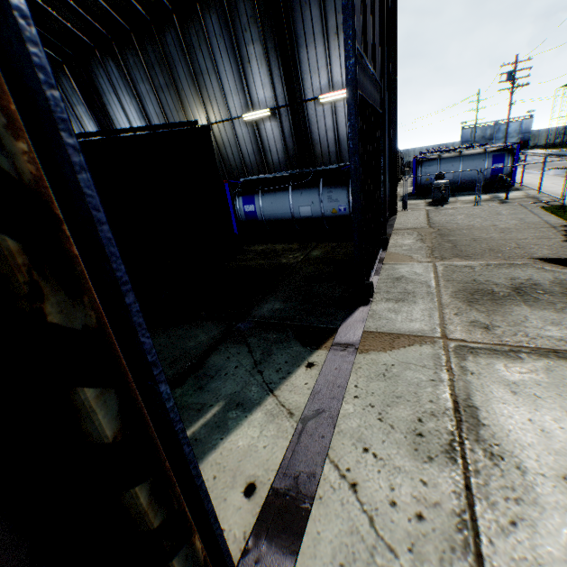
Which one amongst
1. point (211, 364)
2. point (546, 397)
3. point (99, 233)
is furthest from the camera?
point (211, 364)

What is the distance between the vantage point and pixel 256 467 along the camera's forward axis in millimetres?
3479

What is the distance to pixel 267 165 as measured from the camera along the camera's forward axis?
17015 mm

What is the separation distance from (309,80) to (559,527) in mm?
16337

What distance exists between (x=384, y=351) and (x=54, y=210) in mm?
5113

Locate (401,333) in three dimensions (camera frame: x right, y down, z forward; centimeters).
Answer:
(230, 97, 559)

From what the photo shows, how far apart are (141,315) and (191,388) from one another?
4246mm

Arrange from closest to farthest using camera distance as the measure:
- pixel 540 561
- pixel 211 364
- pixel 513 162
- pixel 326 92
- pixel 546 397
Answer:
1. pixel 540 561
2. pixel 546 397
3. pixel 211 364
4. pixel 326 92
5. pixel 513 162

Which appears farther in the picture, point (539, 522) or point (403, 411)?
point (403, 411)

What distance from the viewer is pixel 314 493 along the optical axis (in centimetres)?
306

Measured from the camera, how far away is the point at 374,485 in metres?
3.10

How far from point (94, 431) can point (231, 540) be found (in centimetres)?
263

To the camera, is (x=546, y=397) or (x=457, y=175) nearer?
(x=546, y=397)

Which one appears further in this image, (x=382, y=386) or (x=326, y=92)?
(x=326, y=92)

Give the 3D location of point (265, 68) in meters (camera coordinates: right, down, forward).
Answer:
(-0.86, -10.46, 14.10)

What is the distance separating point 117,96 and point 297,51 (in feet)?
38.0

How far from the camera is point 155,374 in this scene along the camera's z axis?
126cm

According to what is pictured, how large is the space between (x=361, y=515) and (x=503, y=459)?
172 cm

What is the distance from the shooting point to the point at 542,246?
862 cm

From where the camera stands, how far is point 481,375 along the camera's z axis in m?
4.31

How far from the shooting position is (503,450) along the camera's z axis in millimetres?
3245

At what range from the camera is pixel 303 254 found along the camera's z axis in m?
11.3

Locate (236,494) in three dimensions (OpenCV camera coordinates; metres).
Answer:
(-0.52, 2.36, 3.22)
